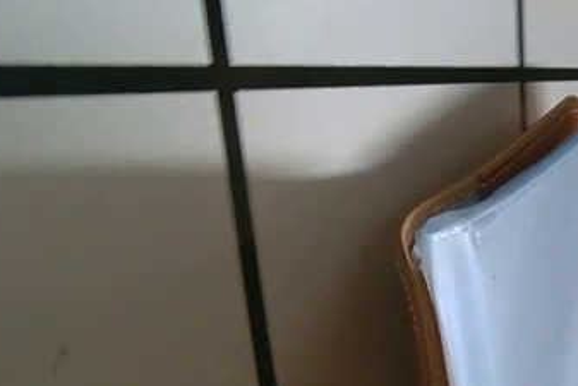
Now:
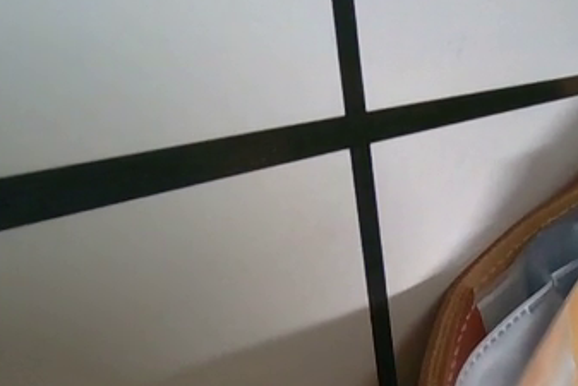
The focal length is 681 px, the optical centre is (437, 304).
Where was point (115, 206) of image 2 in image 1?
[1, 101]
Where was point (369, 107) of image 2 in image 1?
[235, 62]
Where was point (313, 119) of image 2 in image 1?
[176, 64]
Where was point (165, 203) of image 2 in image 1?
[44, 105]
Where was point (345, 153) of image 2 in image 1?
[212, 94]
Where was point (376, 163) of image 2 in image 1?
[243, 108]
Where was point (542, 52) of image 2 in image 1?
[419, 41]
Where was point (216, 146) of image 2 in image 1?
[91, 70]
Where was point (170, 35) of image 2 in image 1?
out of view
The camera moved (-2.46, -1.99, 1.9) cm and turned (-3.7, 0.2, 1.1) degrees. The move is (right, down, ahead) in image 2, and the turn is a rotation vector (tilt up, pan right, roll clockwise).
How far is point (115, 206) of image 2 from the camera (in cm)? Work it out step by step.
Match in image 1: (1, 101)
Lens distortion: small
Corrected for the turn = (1, 101) rotated by (3.7, -0.2, -1.1) degrees = (-16, 60)
Shift in y = 60 - 206 = -146 px
Pixels from centre = 60 - 304 = -244 px
Depth = (focal length * move down - pixels from centre * move ahead) / shift = (681 * (-1.99) - (-244) * 1.9) / (-146) = (-1355.19 - (-463.6)) / (-146) = -891.59 / (-146) = 6.1 cm
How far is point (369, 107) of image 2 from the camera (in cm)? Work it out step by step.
Match in image 1: (235, 62)
Lens distortion: small
Corrected for the turn = (235, 62) rotated by (3.7, -0.2, -1.1) degrees = (222, 15)
Shift in x = 222 - 369 = -147 px
Pixels from centre = 222 - 437 = -215 px
Depth = (focal length * move right - pixels from centre * move ahead) / shift = (681 * (-2.46) - (-215) * 1.9) / (-147) = (-1675.26 - (-408.5)) / (-147) = -1266.76 / (-147) = 8.6 cm
